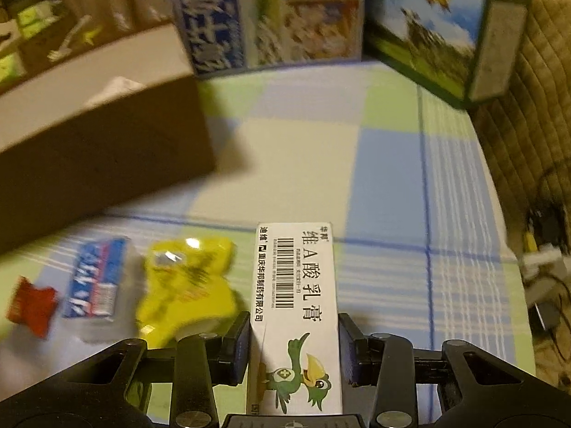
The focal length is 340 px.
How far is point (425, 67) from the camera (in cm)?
42.7
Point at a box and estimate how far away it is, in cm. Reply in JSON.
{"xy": [448, 24], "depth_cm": 34.6}
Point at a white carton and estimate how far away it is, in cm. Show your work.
Pixel: (295, 346)
Opposite edges: (251, 318), (337, 318)
Span in the image = 337 - 251 = 86 px
Physical span ≈ 3.4 cm
Depth = focal length · physical span / span in the image = 340 · 3.4 / 86 = 13.4 cm
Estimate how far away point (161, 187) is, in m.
0.339
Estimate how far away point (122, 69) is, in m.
0.424
